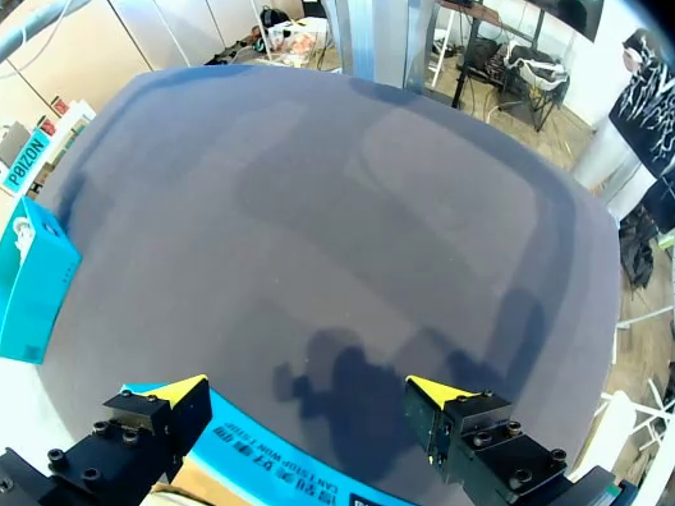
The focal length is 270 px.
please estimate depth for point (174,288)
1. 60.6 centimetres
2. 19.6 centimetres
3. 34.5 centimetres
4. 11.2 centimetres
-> 3.
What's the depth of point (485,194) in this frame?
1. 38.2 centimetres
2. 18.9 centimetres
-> 1.
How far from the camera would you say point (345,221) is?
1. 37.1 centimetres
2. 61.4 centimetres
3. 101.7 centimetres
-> 1.
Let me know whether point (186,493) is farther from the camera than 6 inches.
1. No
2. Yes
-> 2.
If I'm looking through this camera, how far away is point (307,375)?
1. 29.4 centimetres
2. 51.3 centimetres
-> 1.
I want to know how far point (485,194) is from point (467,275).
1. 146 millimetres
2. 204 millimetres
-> 1.
